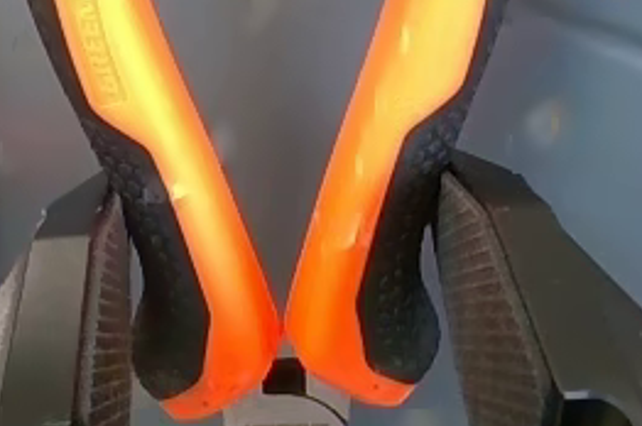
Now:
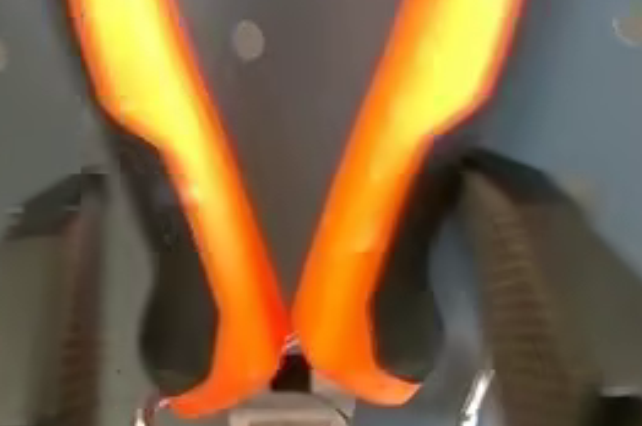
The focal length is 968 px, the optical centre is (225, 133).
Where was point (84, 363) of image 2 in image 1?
on the gripper
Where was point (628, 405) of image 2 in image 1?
on the gripper
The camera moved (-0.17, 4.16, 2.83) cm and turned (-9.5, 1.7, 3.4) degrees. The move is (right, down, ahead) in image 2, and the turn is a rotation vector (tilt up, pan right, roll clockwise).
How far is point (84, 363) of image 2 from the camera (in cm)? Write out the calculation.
In image 1: it moves with the camera, so can't triangulate
Depth by eye: about 11.0 cm
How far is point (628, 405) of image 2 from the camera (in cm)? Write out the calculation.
In image 1: it moves with the camera, so can't triangulate
Depth by eye: about 9.4 cm
